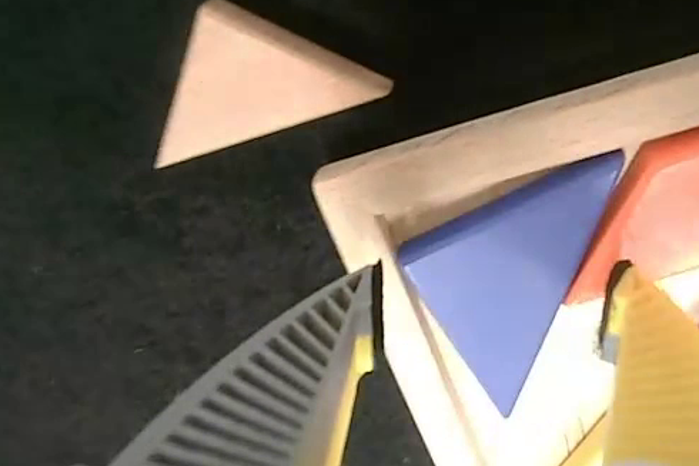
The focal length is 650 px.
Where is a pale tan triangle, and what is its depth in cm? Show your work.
Position in the image: (247, 83)
Endpoints: (237, 8), (275, 130)
Size in pixels = sqrt((275 - 237)^2 + (130 - 8)^2) = 128 px
Physical size ≈ 2.1 cm
Distance from the camera = focal length * physical size / size in pixels = 650 * 2.1 / 128 = 10.7 cm
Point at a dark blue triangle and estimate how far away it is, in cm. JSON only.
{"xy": [509, 272], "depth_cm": 12.7}
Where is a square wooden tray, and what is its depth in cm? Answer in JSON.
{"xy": [545, 126], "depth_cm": 11.3}
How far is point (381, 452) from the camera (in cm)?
15.6
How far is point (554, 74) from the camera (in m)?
0.115
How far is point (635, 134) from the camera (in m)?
0.114
